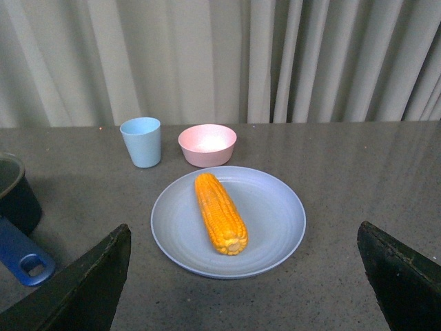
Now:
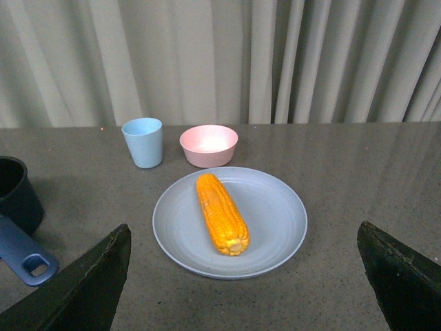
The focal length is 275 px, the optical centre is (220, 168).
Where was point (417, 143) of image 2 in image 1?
[416, 142]
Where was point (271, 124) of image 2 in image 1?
[269, 123]
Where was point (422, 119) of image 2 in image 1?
[420, 118]
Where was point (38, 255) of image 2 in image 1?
[36, 255]
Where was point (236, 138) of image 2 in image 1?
[235, 138]
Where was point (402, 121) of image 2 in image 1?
[400, 120]
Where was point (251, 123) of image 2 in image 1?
[249, 122]
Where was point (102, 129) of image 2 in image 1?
[100, 128]
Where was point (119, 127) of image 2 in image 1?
[117, 126]
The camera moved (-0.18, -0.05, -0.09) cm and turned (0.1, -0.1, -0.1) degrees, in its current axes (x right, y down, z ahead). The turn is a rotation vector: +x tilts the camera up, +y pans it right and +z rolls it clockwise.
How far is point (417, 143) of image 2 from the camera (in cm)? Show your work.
Same point in image 1: (416, 142)
Lens distortion: small
Corrected for the turn = (416, 142) rotated by (-0.1, 0.1, 0.1) degrees = (417, 143)
Shift in x = 417 − 417 = 0 px, too small to triangulate
Depth ≈ 63.5 cm
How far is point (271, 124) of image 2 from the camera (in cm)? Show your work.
Same point in image 1: (269, 123)
Lens distortion: small
Corrected for the turn = (269, 123) rotated by (-0.1, 0.1, 0.1) degrees = (270, 124)
Shift in x = 270 − 271 = -1 px, too small to triangulate
Depth ≈ 72.7 cm
